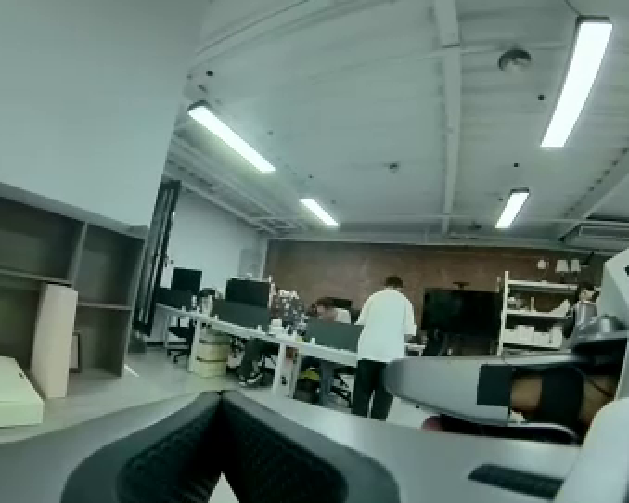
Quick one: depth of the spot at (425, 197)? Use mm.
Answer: 4173 millimeters
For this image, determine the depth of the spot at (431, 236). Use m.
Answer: 5.107 meters
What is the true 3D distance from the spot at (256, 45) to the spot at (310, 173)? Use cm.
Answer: 208.8 centimeters
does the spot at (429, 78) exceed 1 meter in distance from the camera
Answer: yes
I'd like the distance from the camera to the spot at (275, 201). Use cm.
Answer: 475.9 centimeters
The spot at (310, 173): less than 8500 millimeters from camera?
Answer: yes
